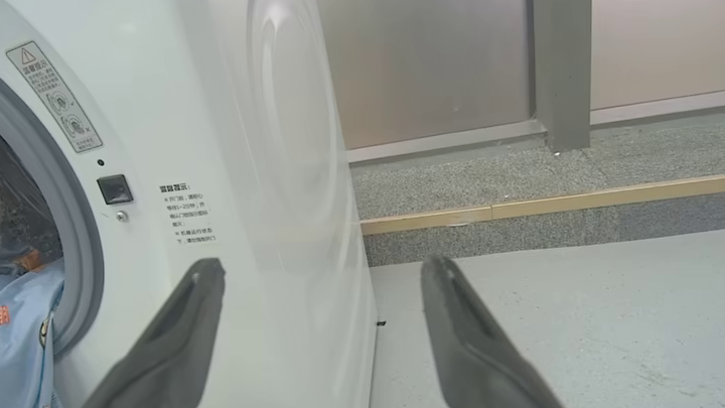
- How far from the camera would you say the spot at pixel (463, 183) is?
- 45.3 in
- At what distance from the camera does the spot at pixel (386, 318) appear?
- 36.4 in
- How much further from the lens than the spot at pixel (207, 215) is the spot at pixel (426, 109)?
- 36.6 in
